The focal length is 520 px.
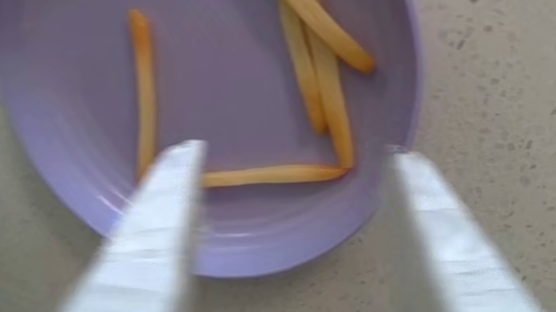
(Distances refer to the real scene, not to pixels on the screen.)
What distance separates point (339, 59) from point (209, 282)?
0.149 m

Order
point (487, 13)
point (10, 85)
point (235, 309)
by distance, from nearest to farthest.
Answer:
point (487, 13) → point (10, 85) → point (235, 309)

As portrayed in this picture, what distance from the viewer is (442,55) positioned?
0.721ft

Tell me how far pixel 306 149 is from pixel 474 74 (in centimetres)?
7.9

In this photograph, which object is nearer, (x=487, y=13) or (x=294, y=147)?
(x=487, y=13)

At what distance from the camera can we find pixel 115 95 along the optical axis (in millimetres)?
262

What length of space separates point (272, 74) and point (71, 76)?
0.343 feet

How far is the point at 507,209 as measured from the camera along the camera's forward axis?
237 millimetres

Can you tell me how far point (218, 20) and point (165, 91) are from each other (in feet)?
0.147

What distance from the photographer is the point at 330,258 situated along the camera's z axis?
27.0 cm

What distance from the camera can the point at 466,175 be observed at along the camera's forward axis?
0.236 metres

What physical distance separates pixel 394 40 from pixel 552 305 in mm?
148

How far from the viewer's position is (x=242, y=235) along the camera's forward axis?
270mm

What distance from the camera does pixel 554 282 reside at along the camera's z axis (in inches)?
9.61

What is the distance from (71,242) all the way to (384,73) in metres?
0.212

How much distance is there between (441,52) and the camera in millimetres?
219

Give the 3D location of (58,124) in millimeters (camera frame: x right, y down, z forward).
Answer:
(-116, -17, 268)

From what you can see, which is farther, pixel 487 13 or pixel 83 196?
pixel 83 196

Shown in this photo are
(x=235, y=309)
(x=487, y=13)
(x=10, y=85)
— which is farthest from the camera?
(x=235, y=309)

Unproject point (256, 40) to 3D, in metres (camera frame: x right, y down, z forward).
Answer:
(-0.010, -0.051, 0.235)

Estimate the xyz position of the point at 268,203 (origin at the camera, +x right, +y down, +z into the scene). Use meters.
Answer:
(-0.006, 0.025, 0.266)

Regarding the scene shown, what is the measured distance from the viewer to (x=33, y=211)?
30.8 centimetres
